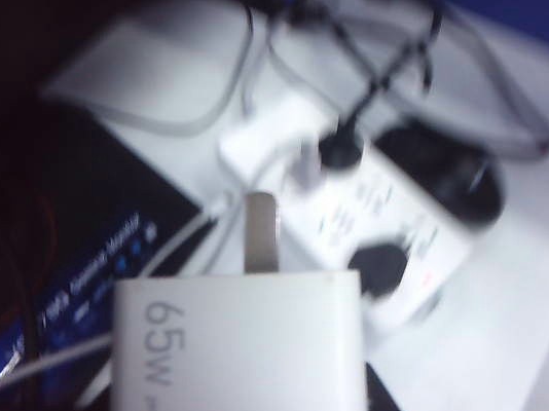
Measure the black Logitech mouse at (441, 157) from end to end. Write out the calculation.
Physical size ≈ 9.4 cm
Edges: (405, 125), (501, 211)
Apparent size = √((501 - 405)² + (211 - 125)²) = 129 px
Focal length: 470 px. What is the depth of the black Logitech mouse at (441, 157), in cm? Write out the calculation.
Distance = focal length × physical size / apparent size = 470 × 9.4 / 129 = 34.2 cm
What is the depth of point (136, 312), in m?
0.078
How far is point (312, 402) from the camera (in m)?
0.075
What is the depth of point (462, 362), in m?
0.307
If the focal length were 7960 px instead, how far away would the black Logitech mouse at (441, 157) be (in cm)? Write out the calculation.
Distance = focal length × physical size / apparent size = 7960 × 9.4 / 129 = 580.0 cm
